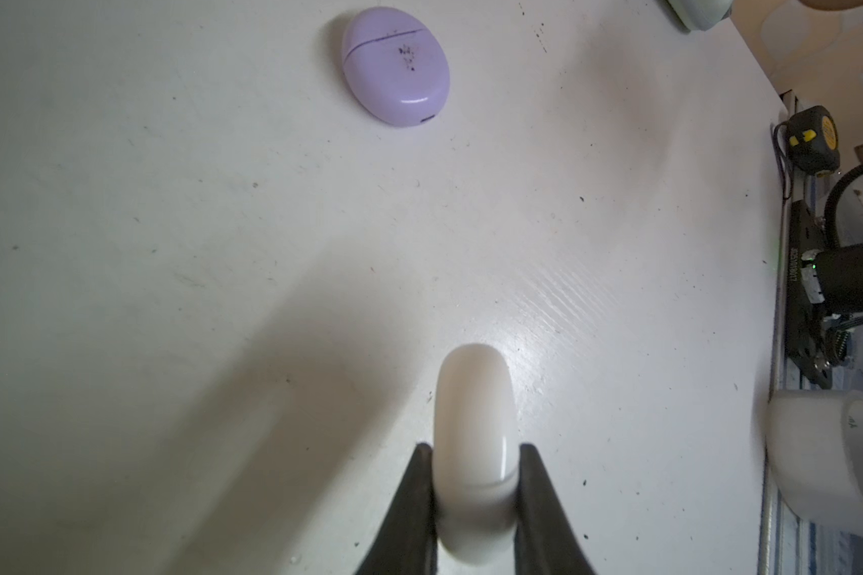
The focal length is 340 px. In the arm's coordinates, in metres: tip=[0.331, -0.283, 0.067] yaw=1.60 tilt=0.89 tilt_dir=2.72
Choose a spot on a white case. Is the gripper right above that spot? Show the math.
White case: pixel (473, 414)
Going straight down, the gripper lands at: (413, 441)
Gap right in the image ≈ -0.011 m, ignoring height (the point only appears right of the landing spot because of the viewpoint)
Gap up in the image ≈ 0.014 m
Image right, in the arm's axes = (cos(yaw), sin(yaw)) = (cos(1.60), sin(1.60)) = (-0.029, 1.000)
Image up, in the arm's axes = (-sin(yaw), cos(yaw)) = (-1.000, -0.029)
Move = gap right · image right + gap up · image up = -0.011 · (-0.029, 1.000) + 0.014 · (-1.000, -0.029) = (-0.014, -0.011) m
Target = tip + move = (0.331, -0.283) + (-0.014, -0.011) = (0.317, -0.294) m
Length of the move = √((-0.014)² + (-0.011)²) = 0.018 m
Lined up (within 0.02 m)? 0.018 < 0.02, so yes
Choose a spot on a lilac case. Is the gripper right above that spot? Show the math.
Lilac case: pixel (395, 65)
Going straight down, the gripper lands at: (413, 441)
Gap right in the image ≈ -0.026 m
Gap up in the image ≈ 0.143 m
Image right, in the arm's axes = (cos(yaw), sin(yaw)) = (cos(1.60), sin(1.60)) = (-0.029, 1.000)
Image up, in the arm's axes = (-sin(yaw), cos(yaw)) = (-1.000, -0.029)
Move = gap right · image right + gap up · image up = -0.026 · (-0.029, 1.000) + 0.143 · (-1.000, -0.029) = (-0.142, -0.030) m
Target = tip + move = (0.331, -0.283) + (-0.142, -0.030) = (0.189, -0.313) m
Length of the move = √((-0.142)² + (-0.030)²) = 0.145 m
Lined up (within 0.02 m)? 0.145 ≥ 0.02, so no
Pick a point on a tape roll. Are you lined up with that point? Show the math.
Tape roll: pixel (843, 468)
Going straight down, the gripper lands at: (413, 441)
Gap right in the image ≈ 0.291 m
Gap up in the image ≈ -0.032 m
Image right, in the arm's axes = (cos(yaw), sin(yaw)) = (cos(1.60), sin(1.60)) = (-0.029, 1.000)
Image up, in the arm's axes = (-sin(yaw), cos(yaw)) = (-1.000, -0.029)
Move = gap right · image right + gap up · image up = 0.291 · (-0.029, 1.000) + (-0.032) · (-1.000, -0.029) = (0.024, 0.292) m
Target = tip + move = (0.331, -0.283) + (0.024, 0.292) = (0.355, 0.009) m
Length of the move = √(0.024² + 0.292²) = 0.293 m
Lined up (within 0.02 m)? 0.293 ≥ 0.02, so no
